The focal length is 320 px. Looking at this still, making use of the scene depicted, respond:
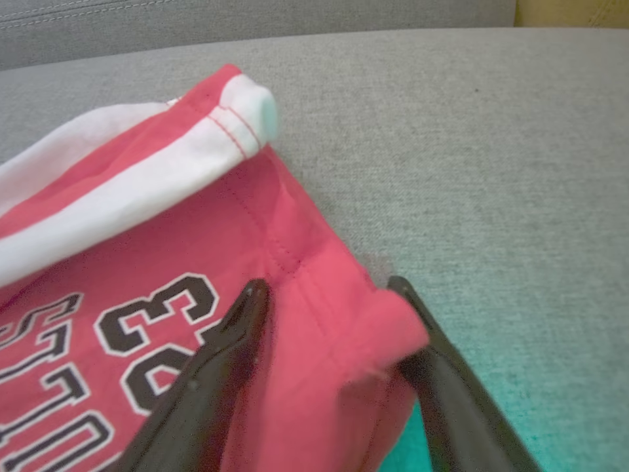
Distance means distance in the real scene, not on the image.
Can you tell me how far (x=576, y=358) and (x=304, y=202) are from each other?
0.291 ft

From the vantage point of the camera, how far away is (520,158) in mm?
117

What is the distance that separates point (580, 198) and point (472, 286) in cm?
5.3

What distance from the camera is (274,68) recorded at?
15.2cm

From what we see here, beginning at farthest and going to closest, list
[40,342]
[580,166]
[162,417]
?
[580,166], [40,342], [162,417]

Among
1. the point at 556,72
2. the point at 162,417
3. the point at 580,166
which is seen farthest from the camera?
the point at 556,72

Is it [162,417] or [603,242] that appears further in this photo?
[603,242]

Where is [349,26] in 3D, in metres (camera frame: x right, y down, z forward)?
(0.030, -0.178, 0.287)

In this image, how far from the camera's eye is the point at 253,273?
0.099 meters

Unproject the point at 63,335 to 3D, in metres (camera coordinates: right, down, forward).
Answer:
(-0.067, 0.027, 0.085)

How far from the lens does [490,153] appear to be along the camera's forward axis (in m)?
0.119

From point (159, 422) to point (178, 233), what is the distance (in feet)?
0.193

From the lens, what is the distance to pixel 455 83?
5.51 inches

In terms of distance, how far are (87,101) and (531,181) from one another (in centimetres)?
18.5

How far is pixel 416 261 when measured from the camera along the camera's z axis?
0.099 metres

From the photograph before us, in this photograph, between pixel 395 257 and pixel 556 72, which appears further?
pixel 556 72

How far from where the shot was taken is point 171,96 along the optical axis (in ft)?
0.477

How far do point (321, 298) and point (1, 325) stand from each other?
3.54 inches

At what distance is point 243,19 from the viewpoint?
0.283 m

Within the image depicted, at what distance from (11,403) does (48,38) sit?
1.103 ft

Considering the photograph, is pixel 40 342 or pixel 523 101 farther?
pixel 523 101

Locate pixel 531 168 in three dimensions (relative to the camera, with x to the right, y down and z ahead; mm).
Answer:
(78, -24, 115)

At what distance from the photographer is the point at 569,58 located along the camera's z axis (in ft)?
0.489
